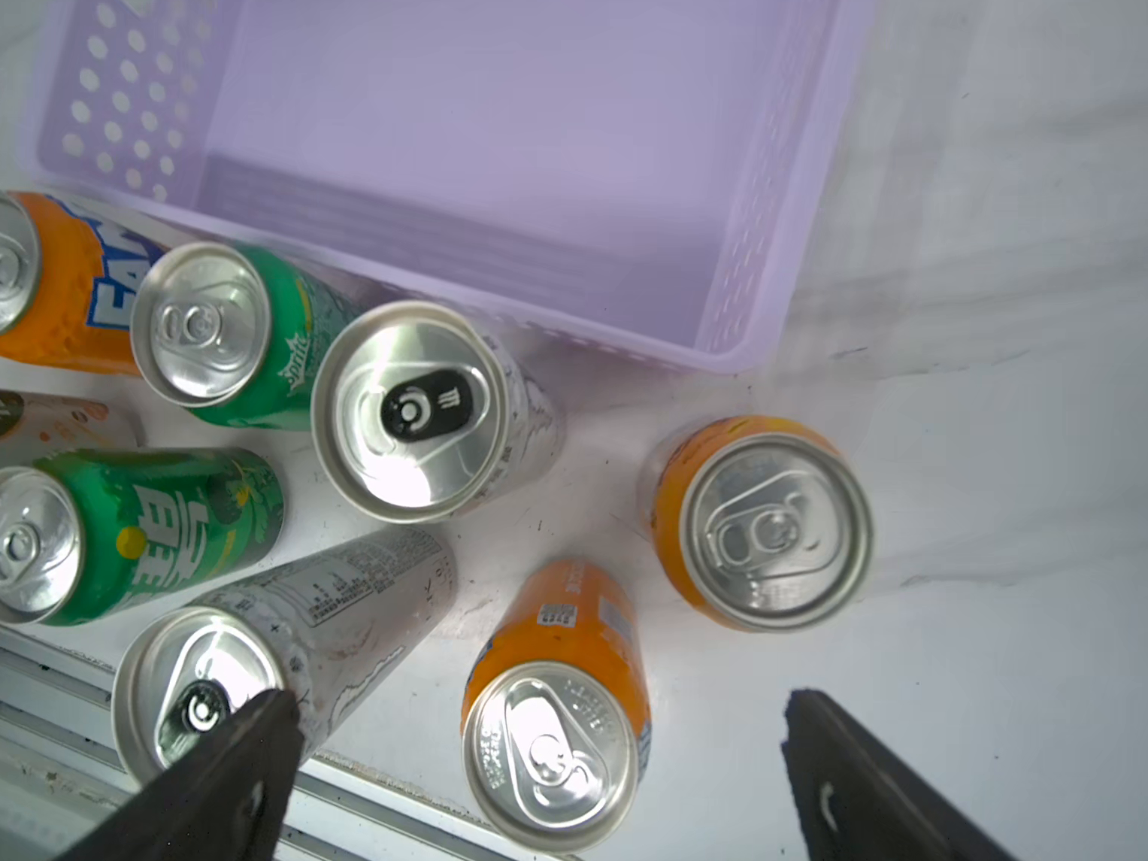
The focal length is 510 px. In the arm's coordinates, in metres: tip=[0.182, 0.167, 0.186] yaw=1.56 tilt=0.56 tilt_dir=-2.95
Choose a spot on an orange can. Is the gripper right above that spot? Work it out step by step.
Orange can: pixel (553, 706)
Spot straight below the gripper: (577, 598)
Error right in the picture ~ -0.005 m
Error up in the picture ~ -0.021 m
Picture right, in the arm's axes = (cos(yaw), sin(yaw)) = (cos(1.56), sin(1.56)) = (0.011, 1.000)
Picture up, in the arm's axes = (-sin(yaw), cos(yaw)) = (-1.000, 0.011)
Move = error right * picture right + error up * picture up = -0.005 * (0.011, 1.000) + (-0.021) * (-1.000, 0.011) = (0.021, -0.005) m
New position = tip + move = (0.182, 0.167) + (0.021, -0.005) = (0.203, 0.162) m
Length of the move = sqrt(0.021**2 + (-0.005)**2) = 0.022 m
Lined up (within 0.02 m)? 0.022 >= 0.02, so no
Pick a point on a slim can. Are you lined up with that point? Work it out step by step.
Slim can: pixel (317, 625)
Spot straight below the gripper: (577, 598)
Error right in the picture ~ -0.076 m
Error up in the picture ~ 0.000 m
Picture right, in the arm's axes = (cos(yaw), sin(yaw)) = (cos(1.56), sin(1.56)) = (0.011, 1.000)
Picture up, in the arm's axes = (-sin(yaw), cos(yaw)) = (-1.000, 0.011)
Move = error right * picture right + error up * picture up = -0.076 * (0.011, 1.000) + 0.000 * (-1.000, 0.011) = (-0.001, -0.076) m
New position = tip + move = (0.182, 0.167) + (-0.001, -0.076) = (0.181, 0.091) m
Length of the move = sqrt((-0.001)**2 + (-0.076)**2) = 0.076 m
Lined up (within 0.02 m)? 0.076 >= 0.02, so no
